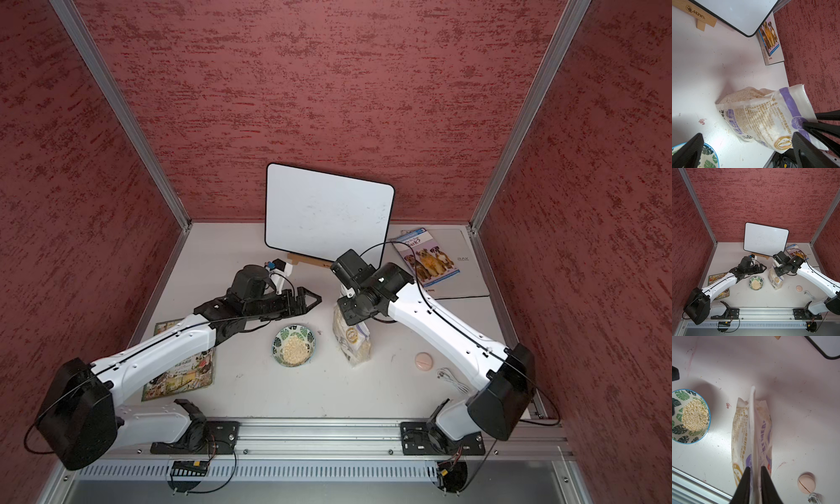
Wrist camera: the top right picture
Q1. to reach the pouch @ (759, 119) do the jaws go right?
A1. yes

Q2. What depth would a depth sensor at the camera report for the pouch @ (759, 119) (cm)? A rough figure will do.
A2. 17 centimeters

